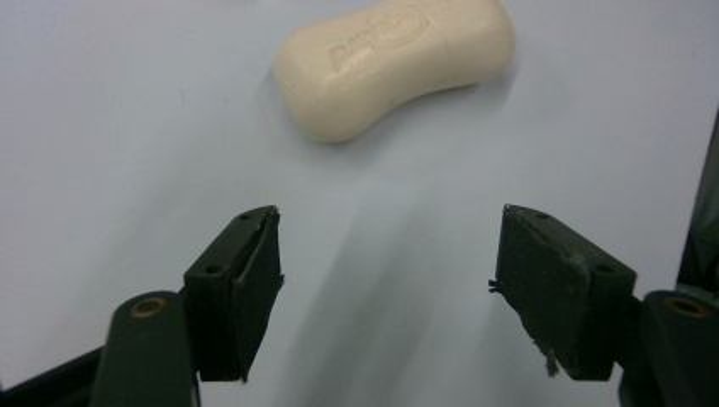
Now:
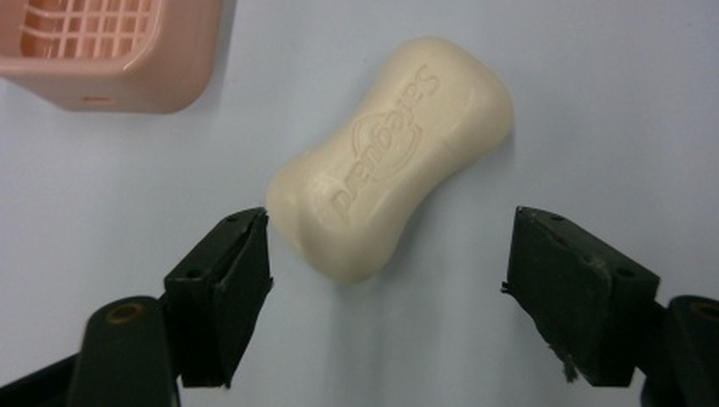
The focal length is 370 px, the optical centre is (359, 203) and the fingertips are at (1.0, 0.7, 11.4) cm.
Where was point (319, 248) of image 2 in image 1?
[305, 82]
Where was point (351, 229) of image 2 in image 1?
[338, 77]
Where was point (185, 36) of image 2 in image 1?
out of view
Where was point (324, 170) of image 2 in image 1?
[335, 29]
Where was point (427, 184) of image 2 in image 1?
[420, 81]
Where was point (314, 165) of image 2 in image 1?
[327, 22]
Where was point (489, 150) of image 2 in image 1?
[483, 69]
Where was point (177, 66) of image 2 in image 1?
out of view
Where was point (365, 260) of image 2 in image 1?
[338, 112]
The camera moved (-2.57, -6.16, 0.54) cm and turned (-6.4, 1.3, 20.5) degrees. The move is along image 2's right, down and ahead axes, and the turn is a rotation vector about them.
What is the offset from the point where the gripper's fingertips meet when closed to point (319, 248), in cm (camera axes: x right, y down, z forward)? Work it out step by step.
In image 1: (305, 82)
Lens distortion: small
Corrected for the turn = (305, 82) rotated by (6.4, -1.3, -20.5) degrees = (246, 64)
Parallax in y = 64 − 248 = -184 px
Pixels from centre = 64 − 203 = -139 px
Depth = (focal length × move down − pixels from centre × move ahead) ÷ parallax = (370 × (-6.16) − (-139) × 0.54) ÷ (-184) = (-2279.2 − (-75.06)) ÷ (-184) = -2204.14 ÷ (-184) = 12.0 cm
Right of the camera = (x − centre x) × depth ÷ focal length = (319 − 359) × 12.0 ÷ 370 = -1.3 cm
Down from the camera = (y − centre y) × depth ÷ focal length = (248 − 203) × 12.0 ÷ 370 = 1.5 cm
From the fingertips = (right, down, depth) − fingertips = (-1.3, 1.5, 12.0) − (1.0, 0.7, 11.4) = (-2.3, 0.8, 0.6) cm
Between the fingers? maybe
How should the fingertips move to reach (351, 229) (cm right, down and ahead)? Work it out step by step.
In image 1: (338, 77)
Lens distortion: small
Corrected for the turn = (338, 77) rotated by (6.4, -1.3, -20.5) degrees = (276, 47)
Parallax in y = 47 − 229 = -182 px
Pixels from centre = 47 − 203 = -156 px
Depth = (focal length × move down − pixels from centre × move ahead) ÷ parallax = (370 × (-6.16) − (-156) × 0.54) ÷ (-182) = (-2279.2 − (-84.24)) ÷ (-182) = -2194.96 ÷ (-182) = 12.1 cm
Right of the camera = (x − centre x) × depth ÷ focal length = (351 − 359) × 12.1 ÷ 370 = -0.3 cm
Down from the camera = (y − centre y) × depth ÷ focal length = (229 − 203) × 12.1 ÷ 370 = 0.9 cm
From the fingertips = (right, down, depth) − fingertips = (-0.3, 0.9, 12.1) − (1.0, 0.7, 11.4) = (-1.3, 0.2, 0.7) cm
Between the fingers? maybe
